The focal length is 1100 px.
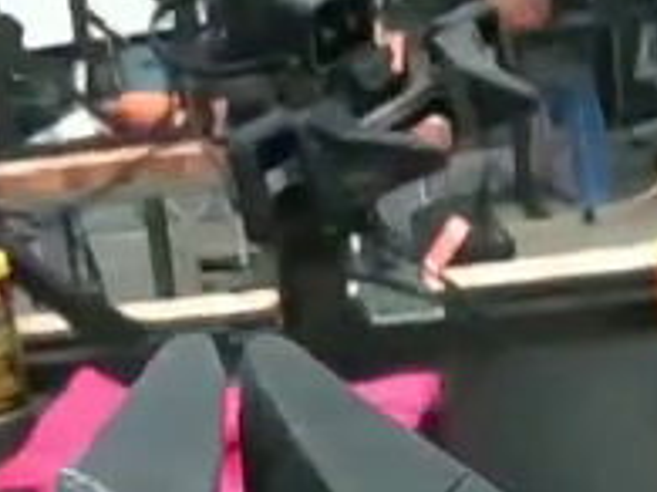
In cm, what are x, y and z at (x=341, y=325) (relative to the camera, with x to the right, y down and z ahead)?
(0.6, 5.5, 78.4)

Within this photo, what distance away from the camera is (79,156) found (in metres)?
1.96

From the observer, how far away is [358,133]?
56.2 centimetres

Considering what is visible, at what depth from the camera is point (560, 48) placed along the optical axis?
160.74 inches

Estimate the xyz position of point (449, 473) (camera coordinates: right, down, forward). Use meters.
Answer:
(0.008, 0.015, 0.078)

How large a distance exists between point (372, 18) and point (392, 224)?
8.77 inches

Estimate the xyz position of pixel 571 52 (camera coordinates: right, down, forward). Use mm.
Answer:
(846, -698, 4088)

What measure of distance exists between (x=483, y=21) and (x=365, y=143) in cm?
13.0

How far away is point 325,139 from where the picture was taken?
56.3cm

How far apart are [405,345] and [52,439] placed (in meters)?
0.28

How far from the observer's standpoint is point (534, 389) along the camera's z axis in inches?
27.03

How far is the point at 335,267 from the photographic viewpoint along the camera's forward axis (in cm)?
78.3

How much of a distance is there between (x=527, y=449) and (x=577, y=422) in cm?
4.3

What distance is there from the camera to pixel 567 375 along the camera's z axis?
2.295 ft

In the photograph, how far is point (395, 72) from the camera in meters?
0.62

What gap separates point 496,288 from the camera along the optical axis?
83.8 centimetres
